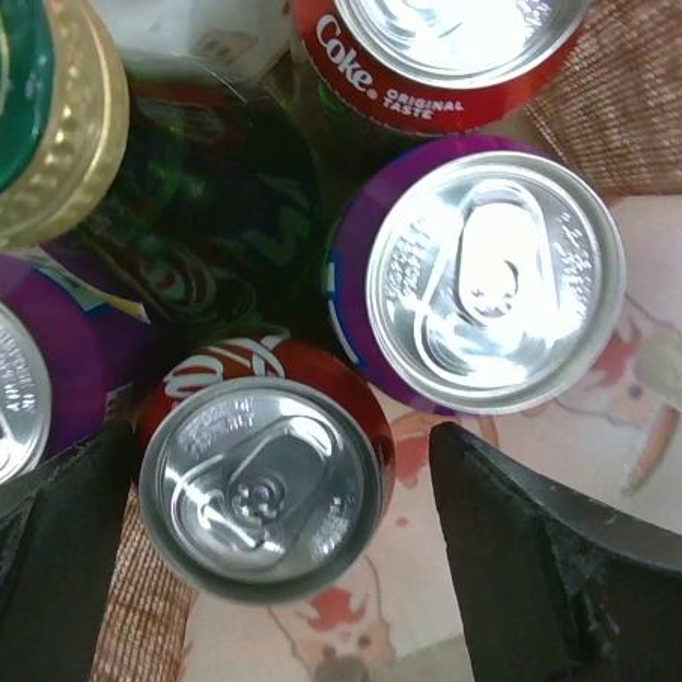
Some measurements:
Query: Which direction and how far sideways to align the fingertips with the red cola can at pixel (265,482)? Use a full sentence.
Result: The TCP must translate sideways to align with the red cola can at pixel (265,482), by 0.4 centimetres left.
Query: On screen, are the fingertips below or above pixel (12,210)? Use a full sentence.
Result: In the 2D image, the fingertips are below pixel (12,210).
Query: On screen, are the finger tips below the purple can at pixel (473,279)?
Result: Yes.
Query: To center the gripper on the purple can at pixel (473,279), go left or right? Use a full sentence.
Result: Measured against the claw, the purple can at pixel (473,279) lies right.
